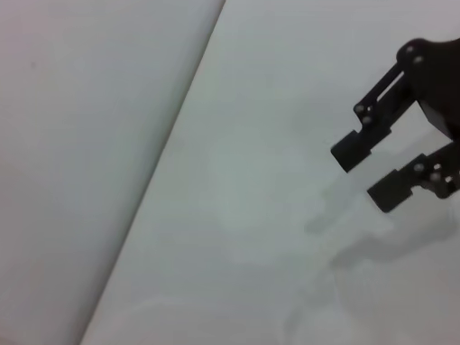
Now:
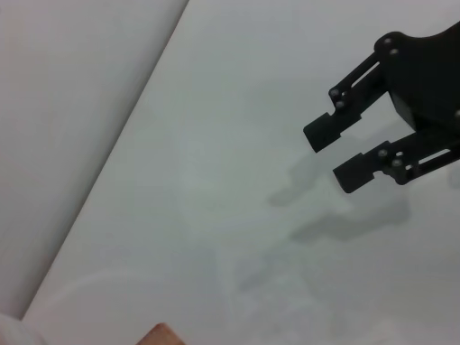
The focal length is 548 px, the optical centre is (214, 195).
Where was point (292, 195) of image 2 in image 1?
[328, 219]
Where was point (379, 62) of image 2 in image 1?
[403, 72]
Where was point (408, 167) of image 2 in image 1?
[448, 179]
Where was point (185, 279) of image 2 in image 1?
[223, 315]
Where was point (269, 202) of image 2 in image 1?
[304, 228]
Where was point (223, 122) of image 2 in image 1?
[249, 149]
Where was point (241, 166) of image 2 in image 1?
[271, 193]
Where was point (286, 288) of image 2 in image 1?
[329, 318]
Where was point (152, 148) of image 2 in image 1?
[180, 182]
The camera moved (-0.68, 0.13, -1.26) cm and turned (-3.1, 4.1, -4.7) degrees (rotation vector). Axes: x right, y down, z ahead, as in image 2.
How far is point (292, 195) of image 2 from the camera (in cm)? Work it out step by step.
Same point in image 1: (328, 219)
Lens distortion: small
With the camera's turn undone = (328, 219) rotated by (3.1, -4.1, 4.7) degrees = (286, 197)
Disparity in x = 286 − 292 = -6 px, too small to triangulate
Depth by eye ≈ 42.5 cm
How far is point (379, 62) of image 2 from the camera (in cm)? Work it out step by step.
Same point in image 1: (403, 72)
Lens distortion: small
With the camera's turn undone = (403, 72) rotated by (3.1, -4.1, 4.7) degrees = (373, 58)
Disparity in x = 373 − 379 = -6 px, too small to triangulate
Depth by eye ≈ 28.0 cm
